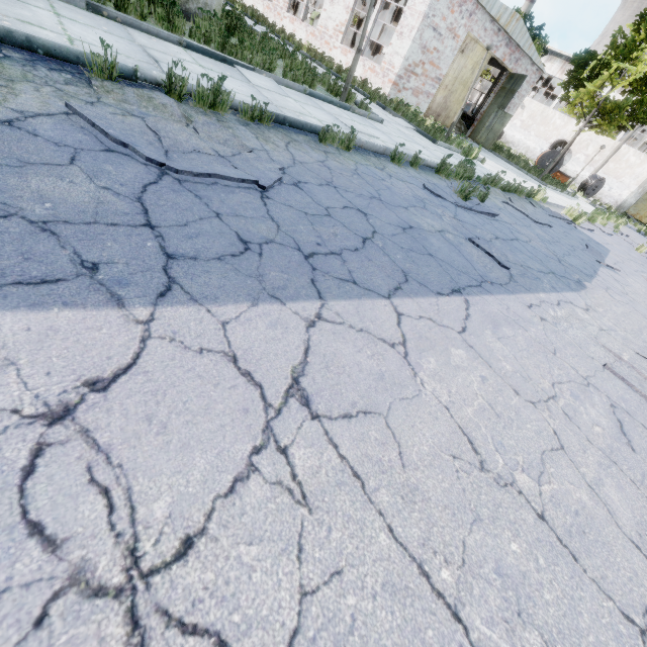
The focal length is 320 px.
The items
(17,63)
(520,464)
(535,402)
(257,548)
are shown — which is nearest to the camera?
(257,548)

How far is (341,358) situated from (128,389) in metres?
1.08

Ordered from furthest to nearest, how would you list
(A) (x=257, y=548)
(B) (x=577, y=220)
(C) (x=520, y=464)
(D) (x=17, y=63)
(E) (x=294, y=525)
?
(B) (x=577, y=220), (D) (x=17, y=63), (C) (x=520, y=464), (E) (x=294, y=525), (A) (x=257, y=548)

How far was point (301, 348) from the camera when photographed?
1848 millimetres

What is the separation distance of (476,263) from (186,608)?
14.2 ft

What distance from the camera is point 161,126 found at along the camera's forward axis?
10.4 feet

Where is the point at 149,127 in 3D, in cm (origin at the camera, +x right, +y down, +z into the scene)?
(-166, -186, 308)

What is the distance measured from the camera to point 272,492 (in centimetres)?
124

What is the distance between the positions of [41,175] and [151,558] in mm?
2270

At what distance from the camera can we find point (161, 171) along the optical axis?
103 inches

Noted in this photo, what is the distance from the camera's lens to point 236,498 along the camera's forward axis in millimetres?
1178

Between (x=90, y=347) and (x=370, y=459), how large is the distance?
1323 mm

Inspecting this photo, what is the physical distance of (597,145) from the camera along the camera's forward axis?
3556cm

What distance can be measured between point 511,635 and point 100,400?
1792 millimetres

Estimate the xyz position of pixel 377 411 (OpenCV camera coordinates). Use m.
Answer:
(0.29, 0.48, 1.74)

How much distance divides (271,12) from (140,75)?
2588 cm

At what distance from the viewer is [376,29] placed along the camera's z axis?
774 inches

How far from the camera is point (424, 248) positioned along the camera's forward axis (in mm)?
3795

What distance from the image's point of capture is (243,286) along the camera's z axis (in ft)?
6.63

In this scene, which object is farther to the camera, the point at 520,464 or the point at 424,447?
the point at 520,464

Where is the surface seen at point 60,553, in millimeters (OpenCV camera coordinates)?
(-739, 645, 907)

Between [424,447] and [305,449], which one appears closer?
[305,449]

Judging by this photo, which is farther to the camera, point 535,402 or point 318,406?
point 535,402
